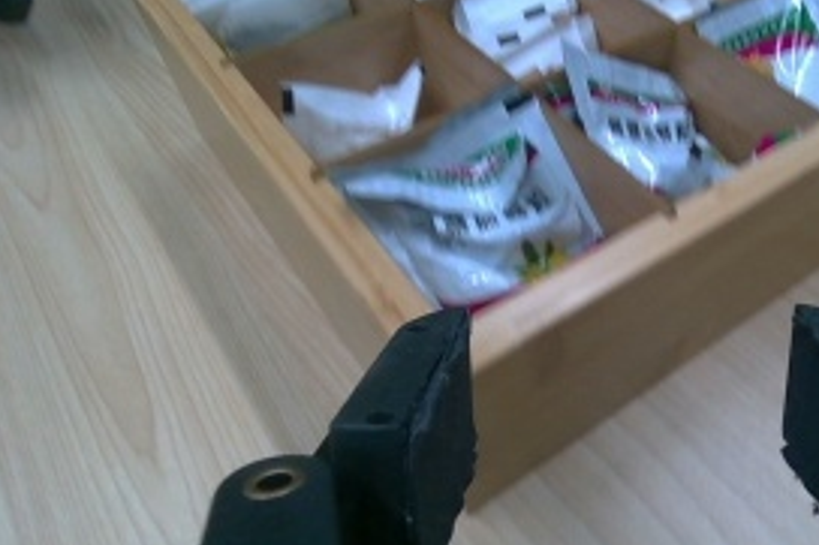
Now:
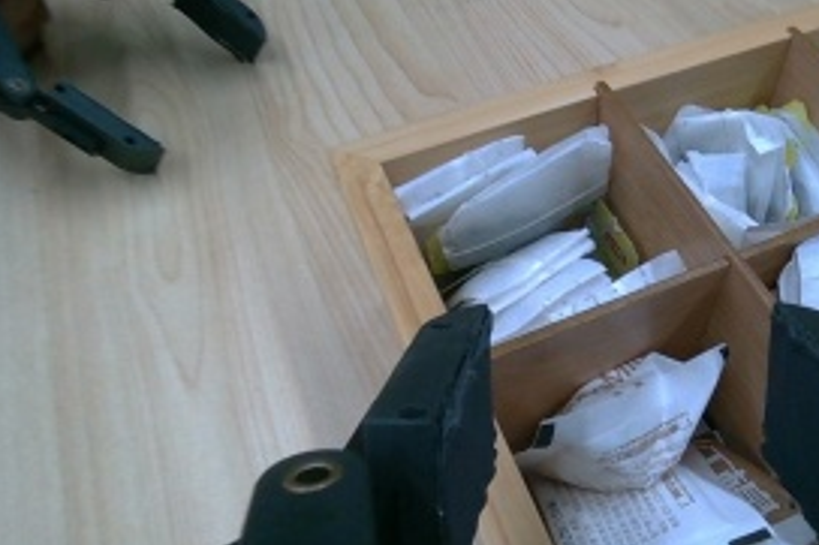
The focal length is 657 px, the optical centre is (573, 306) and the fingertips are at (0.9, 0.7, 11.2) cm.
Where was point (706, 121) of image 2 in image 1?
out of view
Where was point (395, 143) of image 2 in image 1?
out of view
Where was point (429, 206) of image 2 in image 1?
[205, 3]
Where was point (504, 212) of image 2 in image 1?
[268, 18]
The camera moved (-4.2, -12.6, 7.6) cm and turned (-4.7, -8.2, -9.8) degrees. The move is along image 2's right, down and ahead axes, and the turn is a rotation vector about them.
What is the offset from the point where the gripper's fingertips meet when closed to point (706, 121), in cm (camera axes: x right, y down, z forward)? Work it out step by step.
Same point in image 1: out of view, so can't triangulate
Depth by eye ≈ 20.6 cm
Right of the camera = (x - centre x) × depth / focal length = (706 - 573) × 20.6 / 657 = 4.2 cm
Down from the camera = (y - centre y) × depth / focal length = (121 - 306) × 20.6 / 657 = -5.8 cm
Offset = (right, down, depth) - fingertips = (4.2, -5.8, 20.6) - (0.9, 0.7, 11.2) = (3.3, -6.5, 9.4) cm
Between the fingers? no
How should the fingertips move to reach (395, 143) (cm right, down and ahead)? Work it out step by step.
Same point in image 1: out of view, so can't triangulate
Depth by eye ≈ 18.0 cm
Right of the camera = (x - centre x) × depth / focal length = (395 - 573) × 18.0 / 657 = -4.9 cm
Down from the camera = (y - centre y) × depth / focal length = (143 - 306) × 18.0 / 657 = -4.5 cm
Offset = (right, down, depth) - fingertips = (-4.9, -4.5, 18.0) - (0.9, 0.7, 11.2) = (-5.8, -5.2, 6.8) cm
Between the fingers? no
